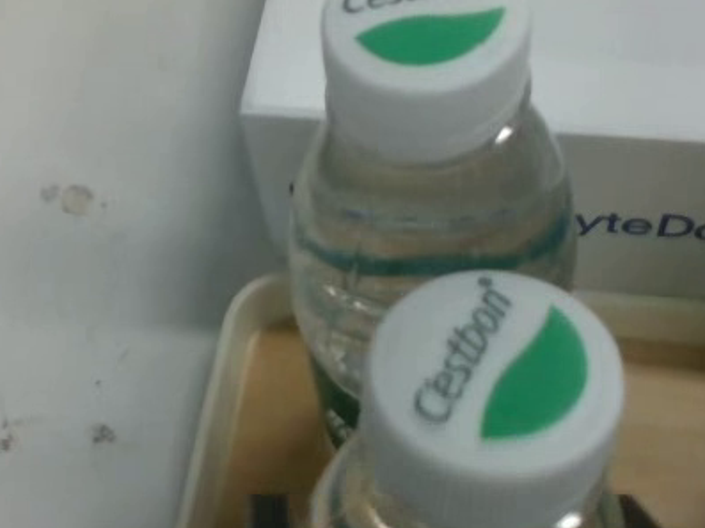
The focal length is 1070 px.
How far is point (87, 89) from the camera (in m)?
0.411
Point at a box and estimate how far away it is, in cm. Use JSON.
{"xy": [681, 40], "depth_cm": 37.7}
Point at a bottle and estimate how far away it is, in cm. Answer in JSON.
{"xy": [432, 175], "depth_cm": 17.2}
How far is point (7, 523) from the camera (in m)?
0.339
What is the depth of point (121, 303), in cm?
36.8
